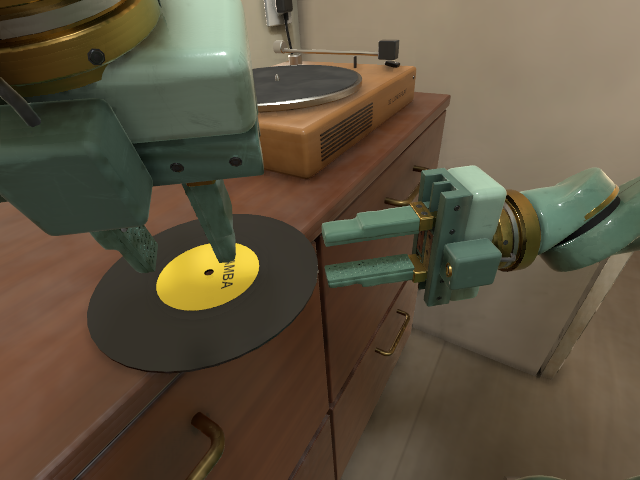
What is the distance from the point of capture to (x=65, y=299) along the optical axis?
0.260 meters

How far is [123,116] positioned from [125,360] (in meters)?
0.167

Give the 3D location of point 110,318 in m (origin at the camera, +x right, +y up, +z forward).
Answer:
(-0.147, -0.055, 0.239)

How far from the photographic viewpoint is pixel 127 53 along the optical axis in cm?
9.2

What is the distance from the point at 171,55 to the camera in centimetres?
9.3

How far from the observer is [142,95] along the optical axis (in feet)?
0.317

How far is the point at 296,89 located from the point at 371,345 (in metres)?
0.478

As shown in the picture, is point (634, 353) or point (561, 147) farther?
point (634, 353)

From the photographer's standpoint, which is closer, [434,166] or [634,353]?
[434,166]

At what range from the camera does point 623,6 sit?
52.7 cm

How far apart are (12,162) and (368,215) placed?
0.216 meters

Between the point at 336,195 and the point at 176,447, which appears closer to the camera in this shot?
the point at 176,447

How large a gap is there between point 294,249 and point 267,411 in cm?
18.5

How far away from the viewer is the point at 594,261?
267 millimetres

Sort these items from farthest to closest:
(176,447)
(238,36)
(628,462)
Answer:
(628,462) > (176,447) > (238,36)

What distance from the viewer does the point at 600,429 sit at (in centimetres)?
88.2

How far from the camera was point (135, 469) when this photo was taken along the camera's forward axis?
0.709ft

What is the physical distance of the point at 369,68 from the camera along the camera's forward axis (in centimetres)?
60.1

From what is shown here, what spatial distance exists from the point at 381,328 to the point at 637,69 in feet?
2.040

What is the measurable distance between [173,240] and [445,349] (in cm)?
101.7

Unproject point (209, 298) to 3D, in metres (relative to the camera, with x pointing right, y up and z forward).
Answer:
(-0.081, -0.043, 0.249)

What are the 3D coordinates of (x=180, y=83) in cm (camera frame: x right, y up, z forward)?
(-3.9, 4.4, 9.6)

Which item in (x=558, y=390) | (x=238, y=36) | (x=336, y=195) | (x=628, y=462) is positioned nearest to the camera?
(x=238, y=36)
